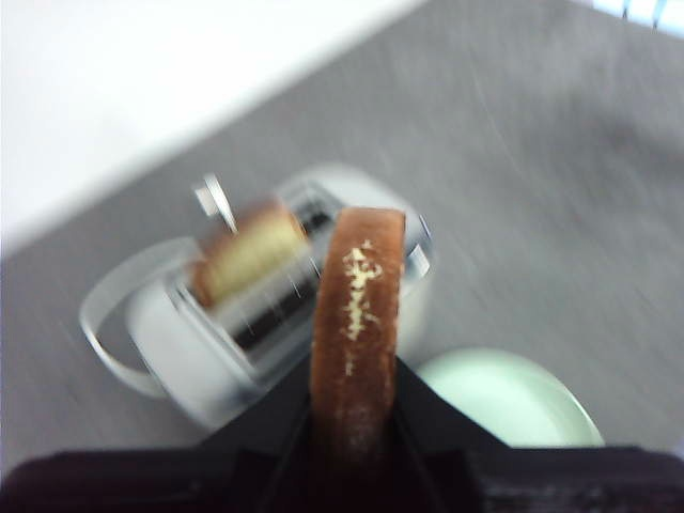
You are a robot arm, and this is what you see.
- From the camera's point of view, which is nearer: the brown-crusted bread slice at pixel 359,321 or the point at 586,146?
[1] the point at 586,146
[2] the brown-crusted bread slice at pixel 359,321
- [2] the brown-crusted bread slice at pixel 359,321
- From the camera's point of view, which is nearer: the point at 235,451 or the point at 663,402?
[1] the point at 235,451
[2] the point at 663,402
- [1] the point at 235,451
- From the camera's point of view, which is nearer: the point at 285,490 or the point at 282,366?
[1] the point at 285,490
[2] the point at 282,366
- [1] the point at 285,490
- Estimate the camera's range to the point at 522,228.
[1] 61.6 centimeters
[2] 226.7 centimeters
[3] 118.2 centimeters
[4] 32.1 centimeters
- [1] 61.6 centimeters
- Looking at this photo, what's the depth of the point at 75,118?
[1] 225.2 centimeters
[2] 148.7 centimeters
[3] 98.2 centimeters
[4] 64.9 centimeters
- [4] 64.9 centimeters
